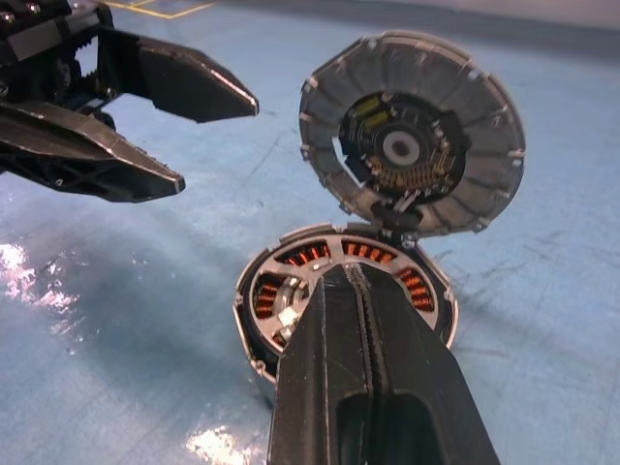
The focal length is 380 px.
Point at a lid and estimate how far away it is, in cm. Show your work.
Location: (414, 139)
Edge pixels: (333, 58), (493, 217)
Span in pixels = √((493 - 333)² + (217 - 58)²) = 226 px
Physical span ≈ 8.8 cm
Depth = focal length · physical span / span in pixels = 380 · 8.8 / 226 = 14.8 cm
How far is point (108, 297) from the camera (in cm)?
21.2
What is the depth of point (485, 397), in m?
0.16
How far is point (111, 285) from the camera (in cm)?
21.8
